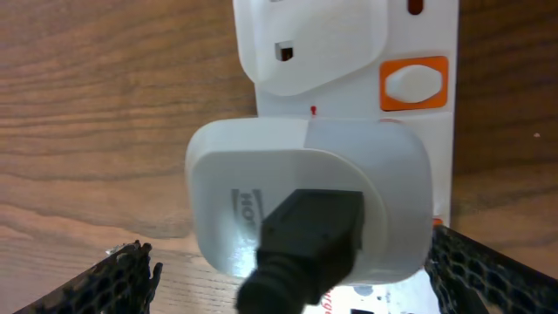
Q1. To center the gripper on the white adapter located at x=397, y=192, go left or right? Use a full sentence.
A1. Horizontally, the white adapter located at x=397, y=192 is offset from the gripper to the right.

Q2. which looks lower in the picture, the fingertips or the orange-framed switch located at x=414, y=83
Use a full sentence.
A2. The fingertips are lower in the picture.

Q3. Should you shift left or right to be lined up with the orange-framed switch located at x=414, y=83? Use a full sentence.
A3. To grasp the orange-framed switch located at x=414, y=83, the jaws have to slide right.

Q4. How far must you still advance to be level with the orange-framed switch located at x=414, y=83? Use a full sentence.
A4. The approach-axis offset between the TCP and the orange-framed switch located at x=414, y=83 is 15 millimeters.

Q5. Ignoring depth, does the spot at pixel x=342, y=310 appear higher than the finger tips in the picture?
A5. No.

